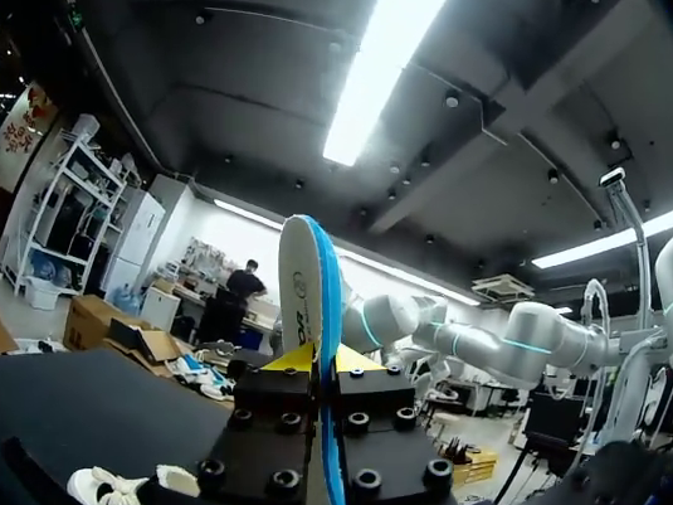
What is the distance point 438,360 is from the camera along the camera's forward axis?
157.6cm

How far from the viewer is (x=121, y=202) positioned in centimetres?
301.9

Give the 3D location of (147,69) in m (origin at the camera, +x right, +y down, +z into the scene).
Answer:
(-2.480, -2.427, 2.218)

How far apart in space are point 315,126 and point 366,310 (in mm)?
3224

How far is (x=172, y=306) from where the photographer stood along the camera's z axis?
3.28 meters

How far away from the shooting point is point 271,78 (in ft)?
8.45

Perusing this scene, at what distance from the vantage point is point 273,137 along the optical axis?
364.0 centimetres

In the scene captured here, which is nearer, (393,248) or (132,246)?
(132,246)

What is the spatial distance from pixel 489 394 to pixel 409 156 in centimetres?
533.0

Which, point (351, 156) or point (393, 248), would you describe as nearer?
point (351, 156)

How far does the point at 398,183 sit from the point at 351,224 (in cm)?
141.3

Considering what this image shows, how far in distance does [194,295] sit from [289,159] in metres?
2.81

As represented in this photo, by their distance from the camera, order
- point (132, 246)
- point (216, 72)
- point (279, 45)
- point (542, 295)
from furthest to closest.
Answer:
point (542, 295)
point (132, 246)
point (216, 72)
point (279, 45)

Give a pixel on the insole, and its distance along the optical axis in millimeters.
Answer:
(313,317), 119 millimeters

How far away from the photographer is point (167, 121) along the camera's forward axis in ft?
10.90

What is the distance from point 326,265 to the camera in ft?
0.36

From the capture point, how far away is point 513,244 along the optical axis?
161.58 inches

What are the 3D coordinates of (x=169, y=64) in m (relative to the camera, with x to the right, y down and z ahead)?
(-2.262, -2.569, 2.410)
